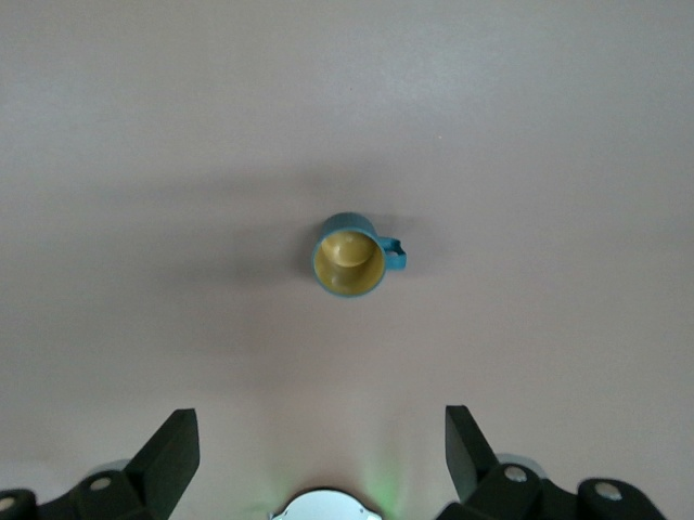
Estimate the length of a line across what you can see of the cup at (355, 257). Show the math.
Actual size ≈ 9.0 cm
Endpoints: (330, 293), (374, 230)
Size in the image = √((374 - 330)² + (293 - 230)²) = 77 px
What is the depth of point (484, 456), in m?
0.115
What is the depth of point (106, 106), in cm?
49.8
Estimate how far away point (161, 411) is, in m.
0.644
